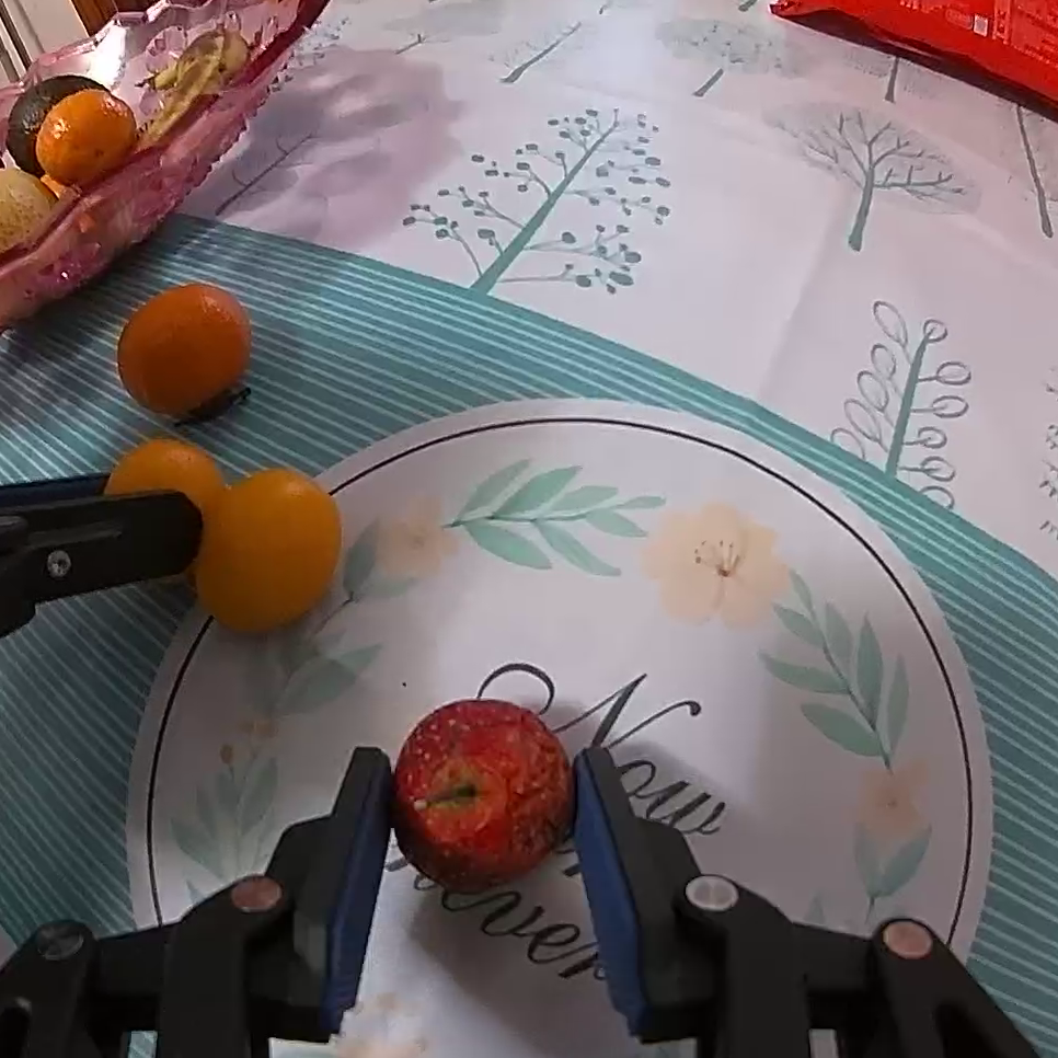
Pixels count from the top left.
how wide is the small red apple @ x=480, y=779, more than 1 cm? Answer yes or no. Yes.
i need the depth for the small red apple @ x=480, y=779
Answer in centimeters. 10.4
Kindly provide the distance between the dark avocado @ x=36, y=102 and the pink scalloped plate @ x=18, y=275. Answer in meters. 0.186
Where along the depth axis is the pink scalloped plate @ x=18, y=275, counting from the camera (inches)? 5.4
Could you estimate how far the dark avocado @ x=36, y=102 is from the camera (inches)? 8.0
